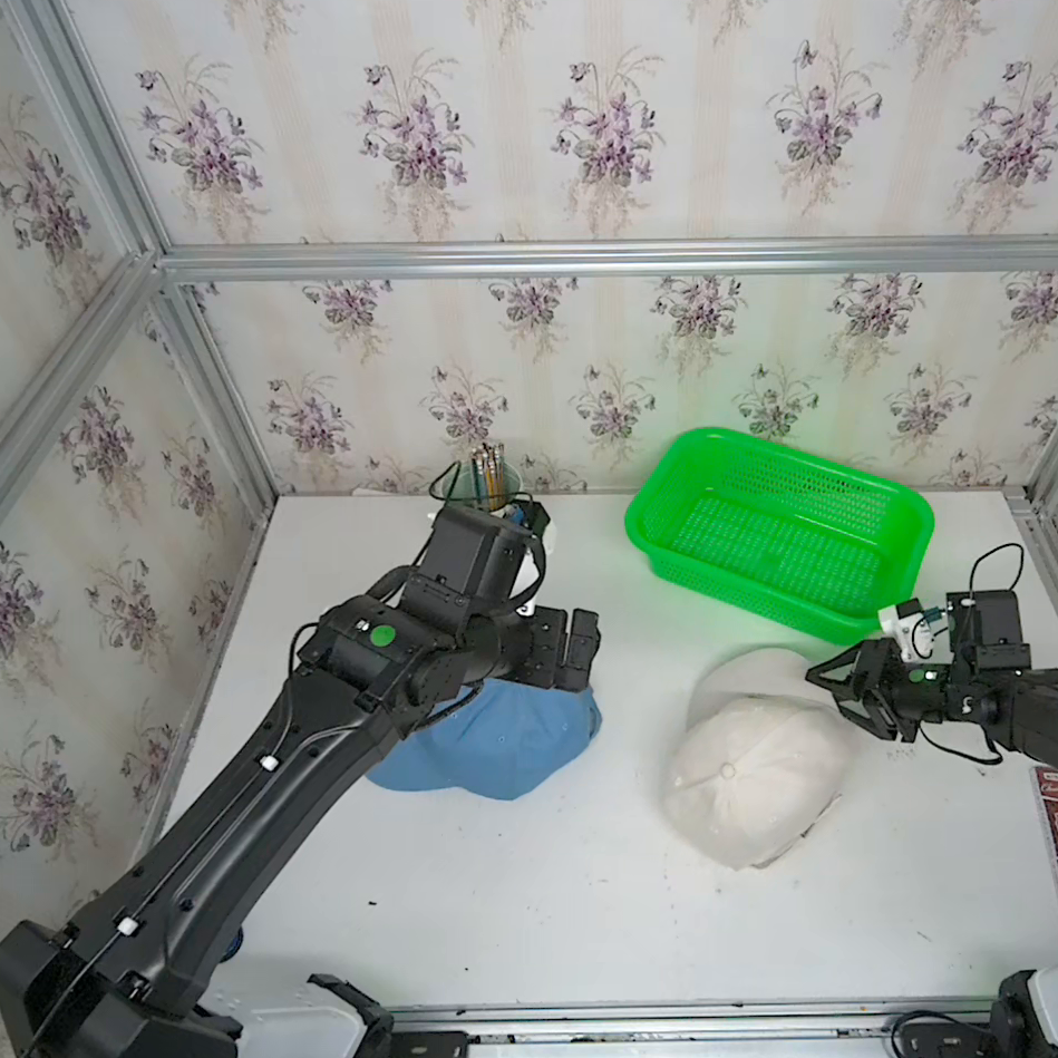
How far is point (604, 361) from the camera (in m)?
1.11
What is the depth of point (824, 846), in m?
0.88
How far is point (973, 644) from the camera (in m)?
0.75
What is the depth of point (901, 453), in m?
1.23
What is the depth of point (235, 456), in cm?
115.7
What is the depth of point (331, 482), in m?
1.24
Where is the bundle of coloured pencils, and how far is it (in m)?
(488, 462), 1.022 m
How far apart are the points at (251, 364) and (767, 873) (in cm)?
91.4
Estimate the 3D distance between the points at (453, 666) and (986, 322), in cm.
89.3
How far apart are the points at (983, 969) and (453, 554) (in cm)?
67.8
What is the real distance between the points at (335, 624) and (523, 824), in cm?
48.1
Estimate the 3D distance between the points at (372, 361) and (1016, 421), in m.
0.93
